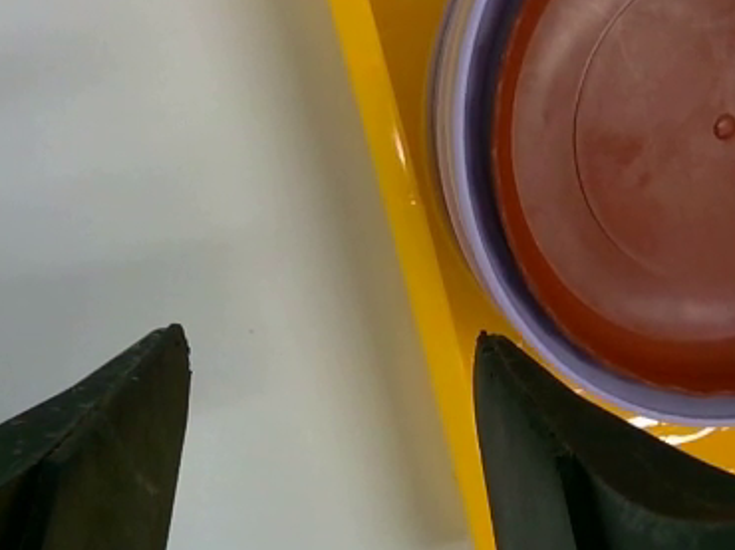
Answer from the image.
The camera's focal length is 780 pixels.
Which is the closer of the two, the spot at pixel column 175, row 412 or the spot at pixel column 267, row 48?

The spot at pixel column 175, row 412

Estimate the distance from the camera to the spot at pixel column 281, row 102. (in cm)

30 cm

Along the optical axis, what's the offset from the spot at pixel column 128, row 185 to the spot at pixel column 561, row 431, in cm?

-20 cm

